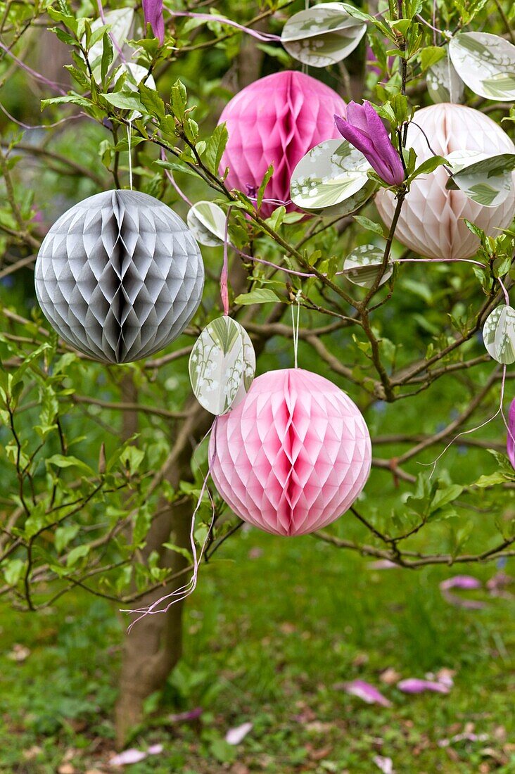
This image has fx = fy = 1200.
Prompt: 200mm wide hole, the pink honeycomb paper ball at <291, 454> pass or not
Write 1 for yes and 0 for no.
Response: 1

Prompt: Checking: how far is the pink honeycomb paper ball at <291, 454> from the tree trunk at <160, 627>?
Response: 698mm

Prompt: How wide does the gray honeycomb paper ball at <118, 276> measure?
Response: 104mm

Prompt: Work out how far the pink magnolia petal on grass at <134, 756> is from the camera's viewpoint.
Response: 1398mm

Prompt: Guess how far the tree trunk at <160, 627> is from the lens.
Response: 1423mm

